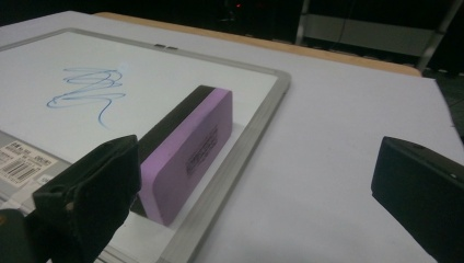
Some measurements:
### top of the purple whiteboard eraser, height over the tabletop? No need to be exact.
5 cm

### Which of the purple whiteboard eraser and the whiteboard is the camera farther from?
the whiteboard

